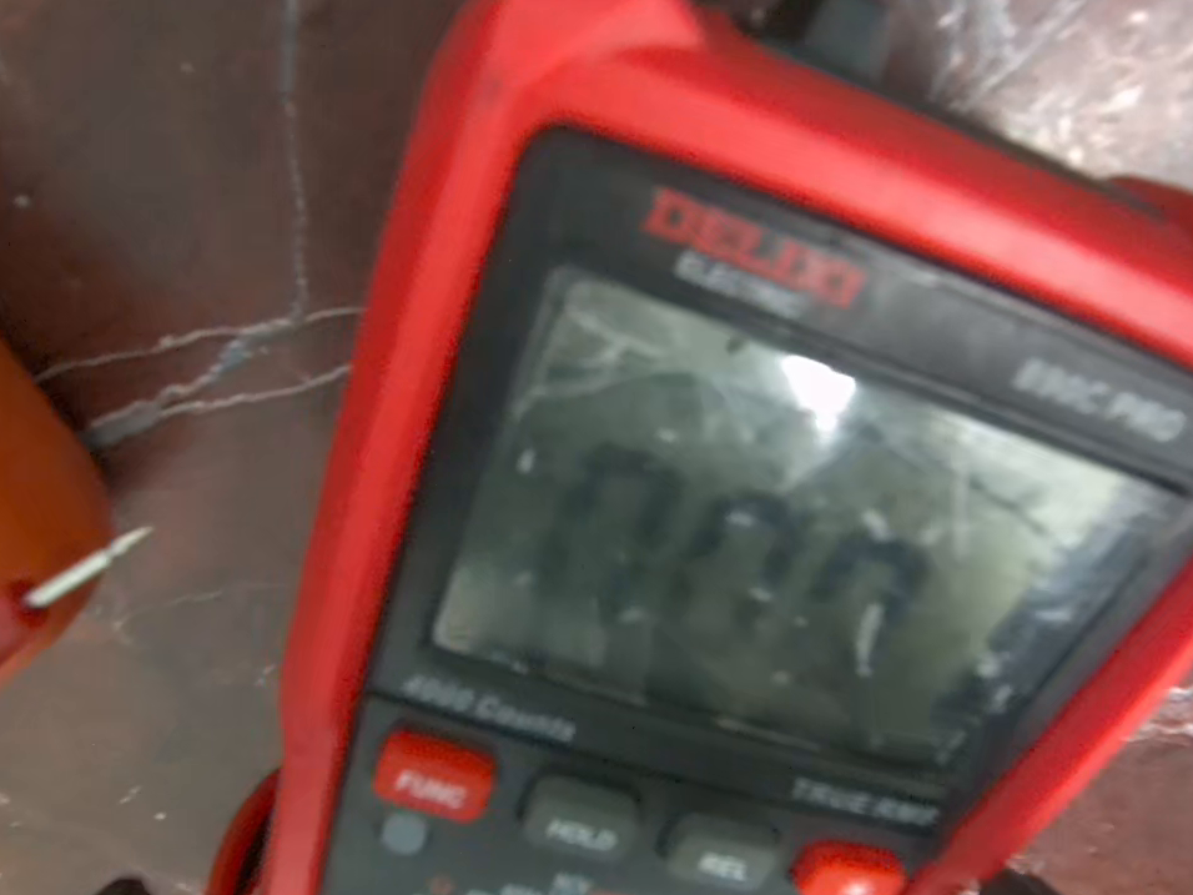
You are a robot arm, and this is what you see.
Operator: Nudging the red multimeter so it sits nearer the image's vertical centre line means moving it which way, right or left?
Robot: left
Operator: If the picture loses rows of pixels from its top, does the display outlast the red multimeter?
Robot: yes
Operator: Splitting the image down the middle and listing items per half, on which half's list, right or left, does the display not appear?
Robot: left
